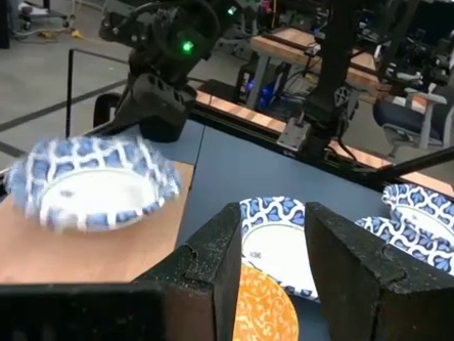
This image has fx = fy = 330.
TCP advance needed to reach the yellow bowl at pixel <266, 315> (centimeters) = 18
Fingers up or down in cam image for the yellow bowl at pixel <266, 315> = down
